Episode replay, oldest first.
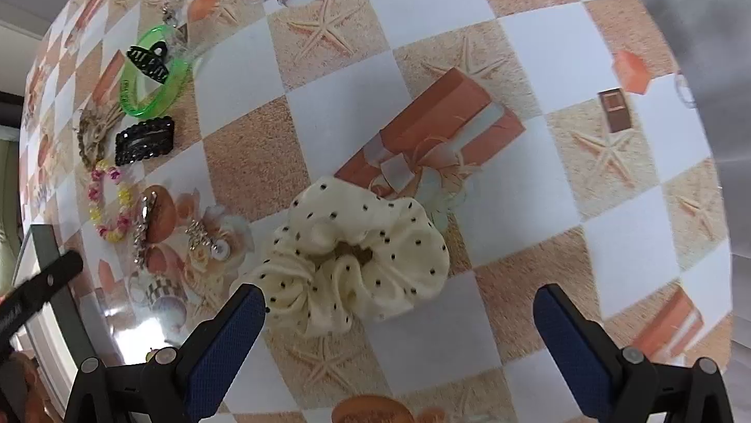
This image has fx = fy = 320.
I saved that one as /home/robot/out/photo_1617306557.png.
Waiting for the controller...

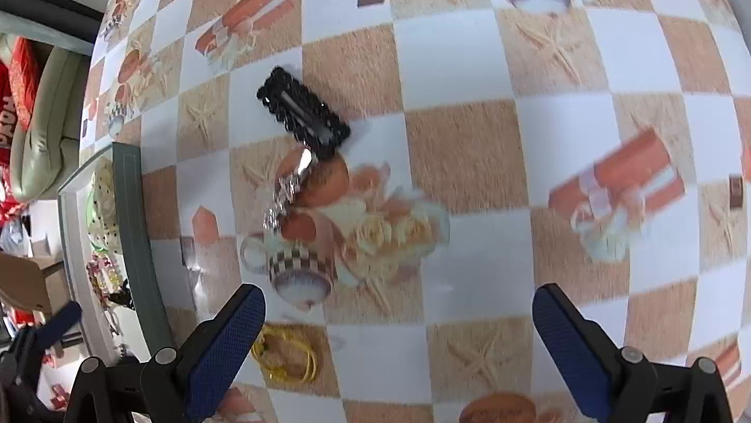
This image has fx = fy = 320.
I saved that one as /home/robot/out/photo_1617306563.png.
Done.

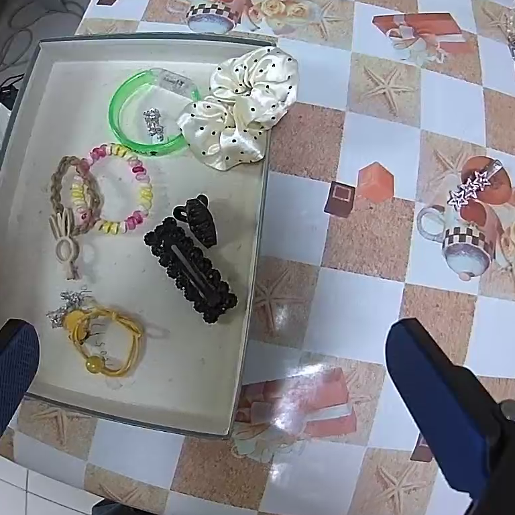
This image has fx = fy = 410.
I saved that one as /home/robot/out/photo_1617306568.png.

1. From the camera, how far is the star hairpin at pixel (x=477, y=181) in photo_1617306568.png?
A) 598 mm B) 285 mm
B
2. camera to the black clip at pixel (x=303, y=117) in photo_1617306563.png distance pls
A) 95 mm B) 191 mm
B
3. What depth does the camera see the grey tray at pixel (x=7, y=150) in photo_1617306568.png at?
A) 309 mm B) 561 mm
A
